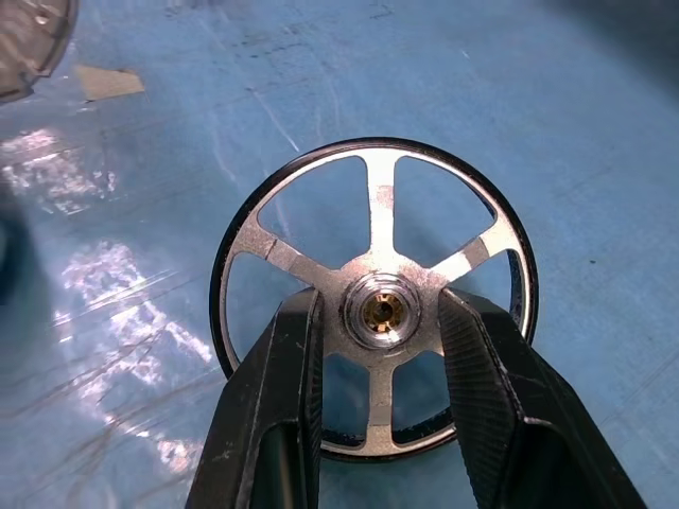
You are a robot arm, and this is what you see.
The point at (324, 102) is less than 10 centimeters from camera, true?
no
Which one is more in the foreground, the point at (447, 23) or the point at (57, 445)?
The point at (57, 445) sits closer.
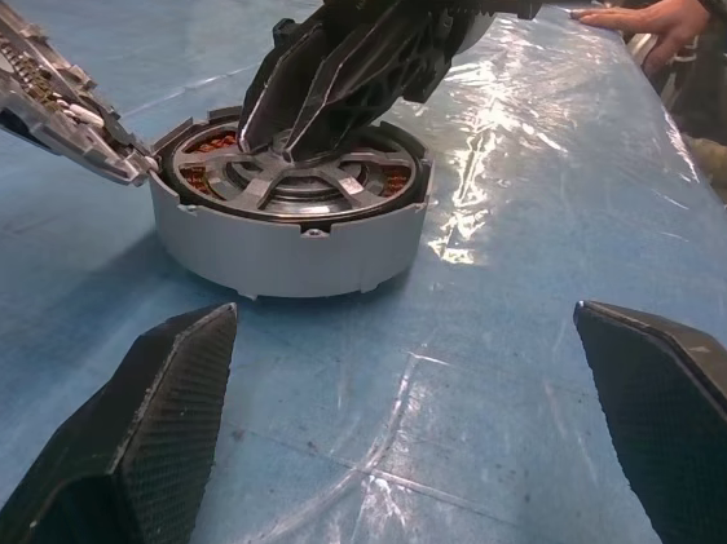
The point at (122, 397) is less than 16 centimeters from camera, true?
yes
Which one is more in the foreground, the point at (0, 315) or the point at (626, 363)?
The point at (626, 363) sits closer.
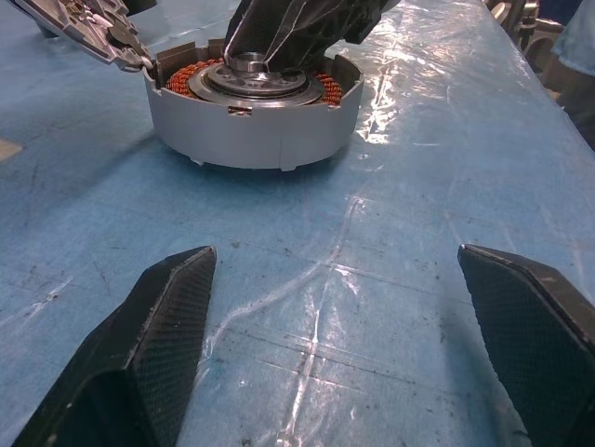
The point at (575, 330) is less than 2.9 centimeters from camera, true?
no
Which one is more in the foreground, the point at (331, 163) or the point at (469, 424)?
The point at (469, 424) sits closer.
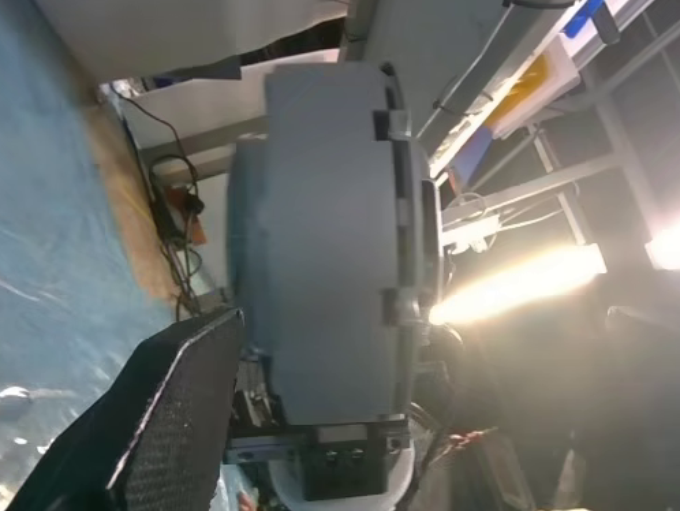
The point at (98, 176) is less than 100 centimeters from camera, true?
yes
Which one is more in the foreground, the point at (58, 41) or the point at (210, 402)?
The point at (210, 402) sits closer.
